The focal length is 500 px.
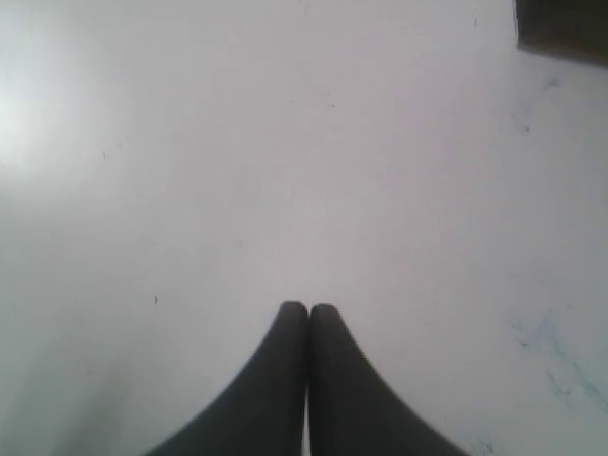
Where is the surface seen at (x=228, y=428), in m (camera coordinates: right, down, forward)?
(-0.010, 0.027, 0.069)

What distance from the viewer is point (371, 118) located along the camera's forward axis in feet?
1.159

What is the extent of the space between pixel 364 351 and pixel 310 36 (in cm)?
24.6

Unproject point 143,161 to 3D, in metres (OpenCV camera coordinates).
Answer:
(-0.134, -0.056, 0.418)

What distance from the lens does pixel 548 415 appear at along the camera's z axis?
0.862 feet

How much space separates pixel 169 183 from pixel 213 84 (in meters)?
0.092

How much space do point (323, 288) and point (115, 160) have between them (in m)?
0.224

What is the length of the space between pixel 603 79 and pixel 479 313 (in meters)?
0.162

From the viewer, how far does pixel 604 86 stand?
0.301 metres

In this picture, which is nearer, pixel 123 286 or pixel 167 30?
pixel 123 286

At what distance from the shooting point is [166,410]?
0.341m

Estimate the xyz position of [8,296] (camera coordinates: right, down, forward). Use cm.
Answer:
(-24.5, 5.7, 42.4)

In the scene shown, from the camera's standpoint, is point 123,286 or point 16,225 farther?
point 16,225

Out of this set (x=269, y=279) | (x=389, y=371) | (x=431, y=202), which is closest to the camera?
(x=389, y=371)

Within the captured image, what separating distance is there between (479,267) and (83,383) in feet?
0.943

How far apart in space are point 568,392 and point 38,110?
0.495 metres

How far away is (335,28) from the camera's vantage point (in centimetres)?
38.8

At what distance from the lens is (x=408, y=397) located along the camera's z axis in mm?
290

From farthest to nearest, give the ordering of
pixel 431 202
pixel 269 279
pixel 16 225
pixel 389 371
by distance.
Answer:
pixel 16 225 → pixel 269 279 → pixel 431 202 → pixel 389 371

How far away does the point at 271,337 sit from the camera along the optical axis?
98 mm

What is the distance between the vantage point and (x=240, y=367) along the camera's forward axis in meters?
0.331

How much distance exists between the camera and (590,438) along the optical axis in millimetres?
253

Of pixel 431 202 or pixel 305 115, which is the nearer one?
pixel 431 202
